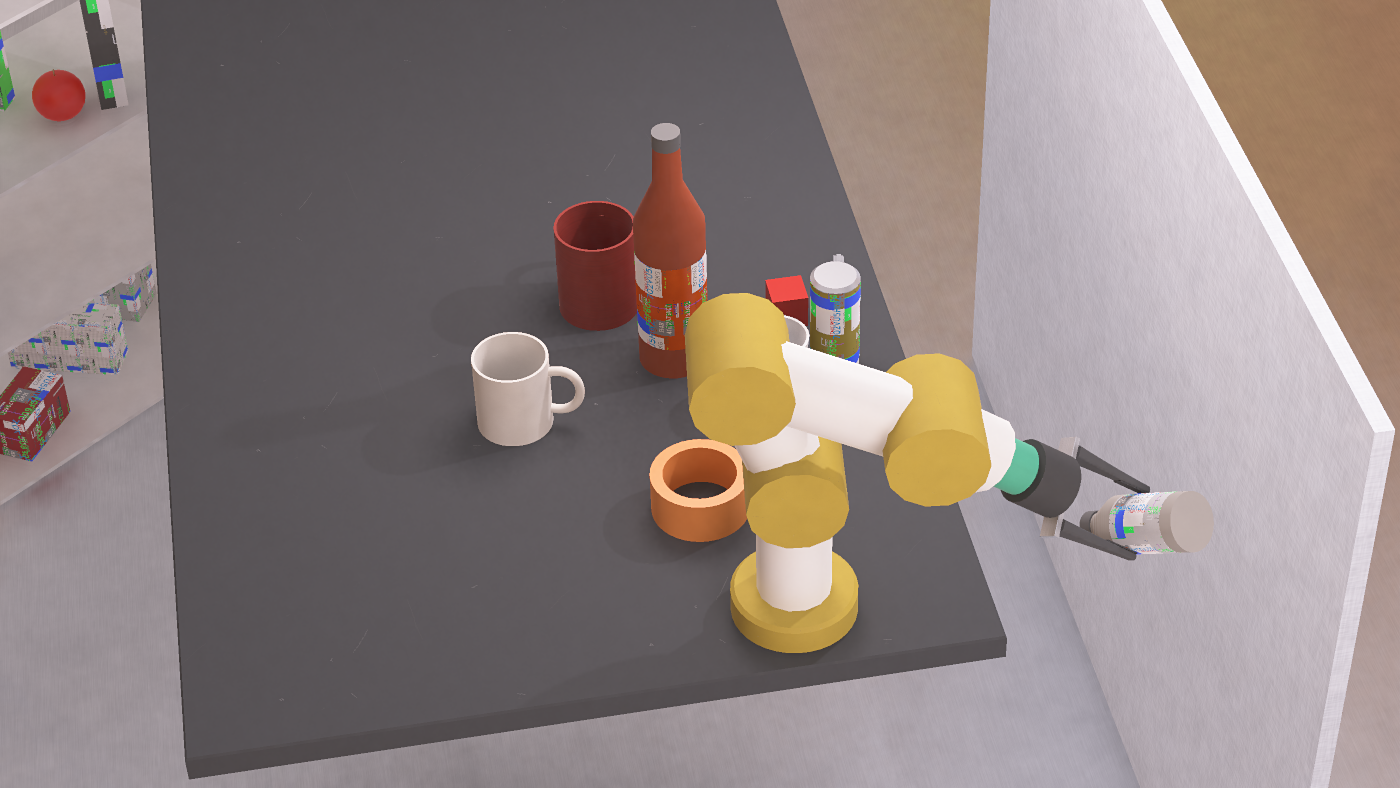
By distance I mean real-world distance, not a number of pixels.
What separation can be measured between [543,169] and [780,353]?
862mm

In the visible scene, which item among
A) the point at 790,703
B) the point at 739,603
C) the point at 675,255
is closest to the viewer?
the point at 739,603

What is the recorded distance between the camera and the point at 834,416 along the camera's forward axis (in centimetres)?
255.7

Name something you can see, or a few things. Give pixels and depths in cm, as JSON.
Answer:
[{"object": "block", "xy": [789, 297], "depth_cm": 309.7}]

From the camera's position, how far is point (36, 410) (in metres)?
4.18

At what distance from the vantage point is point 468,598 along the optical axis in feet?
9.25

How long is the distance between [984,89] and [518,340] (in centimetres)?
204.3

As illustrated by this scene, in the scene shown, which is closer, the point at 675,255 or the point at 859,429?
the point at 859,429

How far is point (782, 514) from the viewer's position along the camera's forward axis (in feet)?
8.66

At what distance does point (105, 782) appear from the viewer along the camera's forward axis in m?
3.74

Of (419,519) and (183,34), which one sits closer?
(419,519)

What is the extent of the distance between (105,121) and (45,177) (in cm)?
35.9

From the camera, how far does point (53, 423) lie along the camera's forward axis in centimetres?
423.6

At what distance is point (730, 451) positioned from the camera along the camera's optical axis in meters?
2.90

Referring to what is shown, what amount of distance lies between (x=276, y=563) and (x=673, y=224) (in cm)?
53.4

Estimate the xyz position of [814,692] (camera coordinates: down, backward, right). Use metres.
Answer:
(0.403, -3.827, 0.154)

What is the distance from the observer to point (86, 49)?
13.540 ft

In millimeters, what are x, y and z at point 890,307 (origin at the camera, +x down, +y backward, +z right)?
(-135, -4430, 297)
